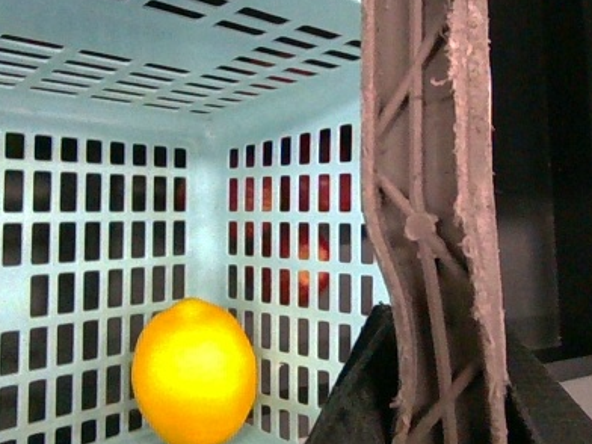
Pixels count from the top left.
Relative to the camera, the bright-yellow oval lemon sits at a depth of 311 mm.
In reality, the bright-yellow oval lemon is 67 mm wide.
A straight line from the basket @ (40,200) to the bright-yellow oval lemon @ (195,375) would be 123 mm long.
The distance from the camera to the handle comes out to 77 mm.
